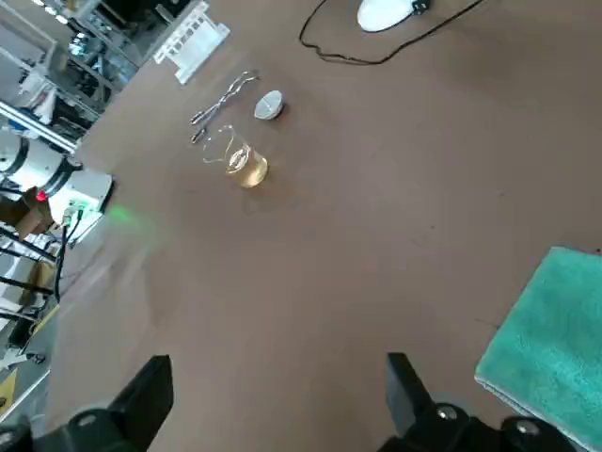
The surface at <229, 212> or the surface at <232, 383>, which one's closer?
surface at <232, 383>
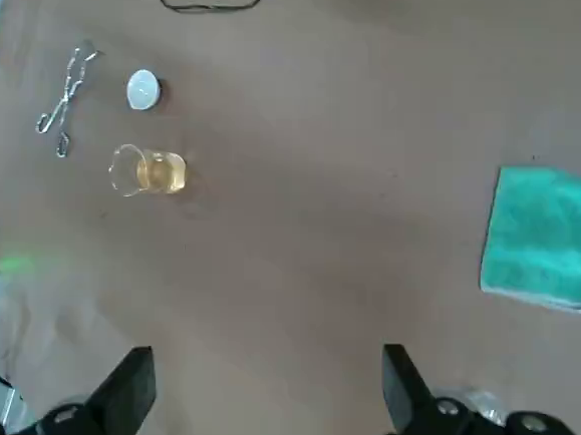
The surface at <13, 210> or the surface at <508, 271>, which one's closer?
surface at <508, 271>
